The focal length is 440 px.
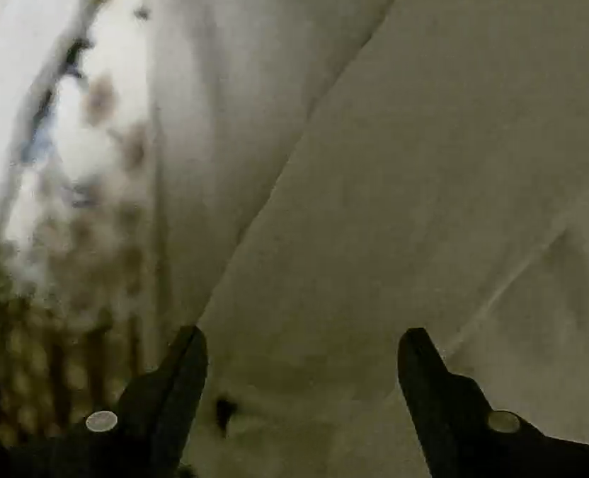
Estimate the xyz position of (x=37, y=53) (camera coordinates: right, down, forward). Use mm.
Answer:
(-139, -99, 190)

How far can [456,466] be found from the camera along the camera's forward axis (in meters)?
0.07

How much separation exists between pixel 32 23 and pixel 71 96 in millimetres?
60

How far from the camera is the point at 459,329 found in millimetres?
141

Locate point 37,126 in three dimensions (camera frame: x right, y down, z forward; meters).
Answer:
(-0.140, -0.060, 0.201)

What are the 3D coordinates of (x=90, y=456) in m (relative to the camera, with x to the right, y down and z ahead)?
(-0.036, 0.039, 0.064)

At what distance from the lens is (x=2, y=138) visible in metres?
0.21

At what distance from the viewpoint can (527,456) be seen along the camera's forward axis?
61mm

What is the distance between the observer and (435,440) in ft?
0.25

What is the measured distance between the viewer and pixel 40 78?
19.2 cm

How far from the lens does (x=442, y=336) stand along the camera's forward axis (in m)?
0.14

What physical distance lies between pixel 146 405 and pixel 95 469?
2.1cm

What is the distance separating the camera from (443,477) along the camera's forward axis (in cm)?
6.9

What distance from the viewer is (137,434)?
72mm
